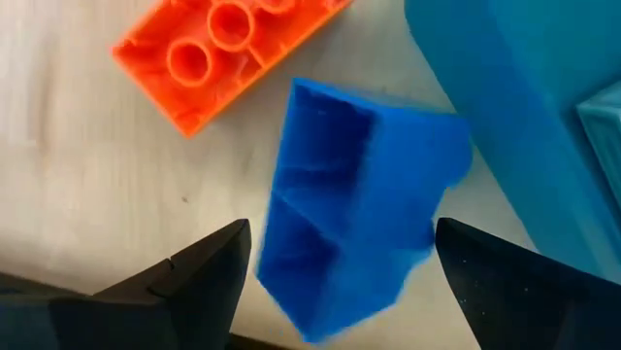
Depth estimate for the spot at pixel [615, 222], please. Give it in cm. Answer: 12.1 cm
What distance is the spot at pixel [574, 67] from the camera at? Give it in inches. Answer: 4.1 in
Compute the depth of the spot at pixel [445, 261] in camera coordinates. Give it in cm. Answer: 9.9 cm
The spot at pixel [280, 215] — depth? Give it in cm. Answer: 9.6 cm
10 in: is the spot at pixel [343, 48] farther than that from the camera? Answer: no
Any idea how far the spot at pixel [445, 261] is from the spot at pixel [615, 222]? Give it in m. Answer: 0.080 m
